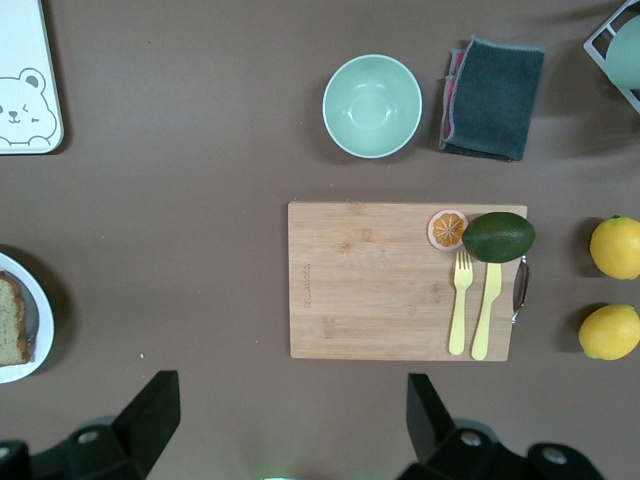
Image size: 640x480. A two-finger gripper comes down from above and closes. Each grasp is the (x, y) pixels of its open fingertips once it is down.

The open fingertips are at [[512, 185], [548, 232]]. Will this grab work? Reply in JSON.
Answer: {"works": false, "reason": "misses"}

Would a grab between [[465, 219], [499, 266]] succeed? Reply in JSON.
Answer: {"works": true}

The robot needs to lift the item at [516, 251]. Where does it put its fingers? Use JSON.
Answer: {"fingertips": [[472, 262], [523, 213]]}

